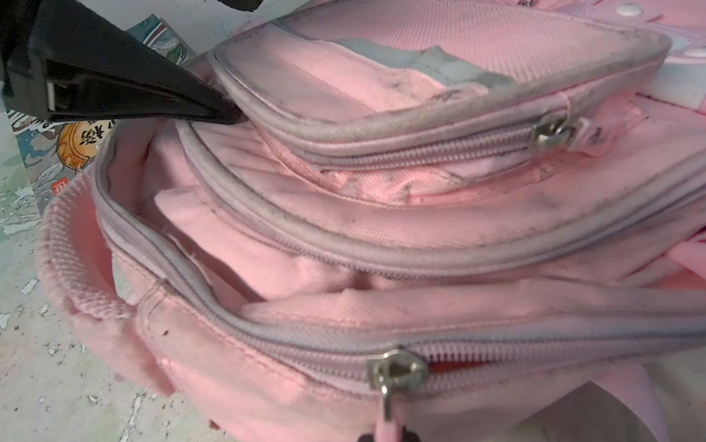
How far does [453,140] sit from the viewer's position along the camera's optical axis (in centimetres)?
11.1

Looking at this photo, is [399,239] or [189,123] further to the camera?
[189,123]

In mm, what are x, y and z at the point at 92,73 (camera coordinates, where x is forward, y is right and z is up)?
(134, -85, 45)

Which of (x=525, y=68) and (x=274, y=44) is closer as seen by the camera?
(x=525, y=68)

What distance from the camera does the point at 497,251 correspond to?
101mm

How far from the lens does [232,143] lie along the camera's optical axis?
15.6 centimetres

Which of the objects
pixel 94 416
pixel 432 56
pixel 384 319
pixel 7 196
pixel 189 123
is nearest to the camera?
pixel 384 319

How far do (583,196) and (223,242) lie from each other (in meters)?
0.120

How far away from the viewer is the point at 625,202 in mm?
105

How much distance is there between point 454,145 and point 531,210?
29 millimetres

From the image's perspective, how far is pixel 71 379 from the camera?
24.3 cm

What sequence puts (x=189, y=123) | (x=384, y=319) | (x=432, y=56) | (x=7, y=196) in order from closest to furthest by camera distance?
(x=384, y=319)
(x=432, y=56)
(x=189, y=123)
(x=7, y=196)

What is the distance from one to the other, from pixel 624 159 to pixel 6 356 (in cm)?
36.4

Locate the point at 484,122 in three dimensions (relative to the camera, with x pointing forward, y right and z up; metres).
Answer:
(0.109, 0.039, 0.027)

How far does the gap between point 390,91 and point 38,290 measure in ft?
0.987

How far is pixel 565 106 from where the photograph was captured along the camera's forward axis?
4.23 inches

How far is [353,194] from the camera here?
128 millimetres

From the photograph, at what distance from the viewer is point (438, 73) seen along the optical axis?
121mm

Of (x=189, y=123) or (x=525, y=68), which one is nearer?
(x=525, y=68)

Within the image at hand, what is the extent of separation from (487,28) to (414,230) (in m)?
0.083

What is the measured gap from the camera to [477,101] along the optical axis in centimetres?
10.7

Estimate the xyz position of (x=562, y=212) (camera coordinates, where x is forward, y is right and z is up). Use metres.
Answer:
(0.104, 0.061, 0.002)
